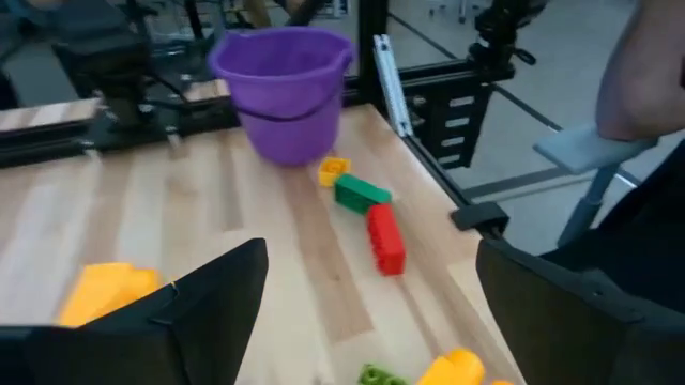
The point at (x=390, y=310) appears at a camera distance of 29.6 centimeters.
The z-distance from the camera to the purple cup at (x=284, y=90) is 34.6 centimeters.
From where the picture was taken, the green brick at (x=363, y=193) is about 36.4 centimeters away.
The red brick at (x=385, y=237) has a depth from the camera of 31.7 centimeters.
Measured in 3D, the distance from the red brick at (x=385, y=237) to the green brick at (x=363, y=193) is 6.6 centimeters.
The point at (x=467, y=275) lies at a distance from the point at (x=530, y=132) of about 204.2 centimeters.
